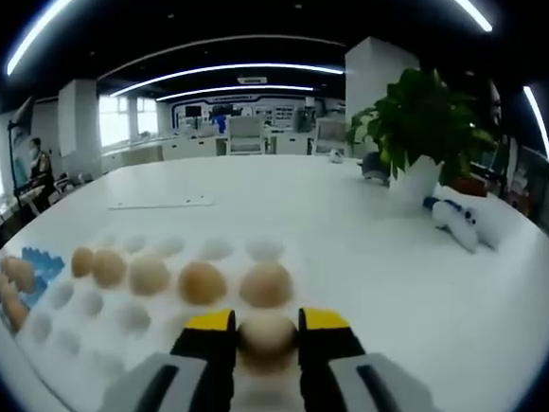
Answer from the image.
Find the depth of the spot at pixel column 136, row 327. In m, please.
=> 0.101 metres
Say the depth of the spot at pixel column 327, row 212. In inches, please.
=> 14.1 inches
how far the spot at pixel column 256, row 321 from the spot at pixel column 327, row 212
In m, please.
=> 0.287 metres
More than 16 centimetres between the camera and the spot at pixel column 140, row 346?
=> No
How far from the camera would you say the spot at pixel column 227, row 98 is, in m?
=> 6.054 metres
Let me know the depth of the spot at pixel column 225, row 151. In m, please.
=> 2.608 metres
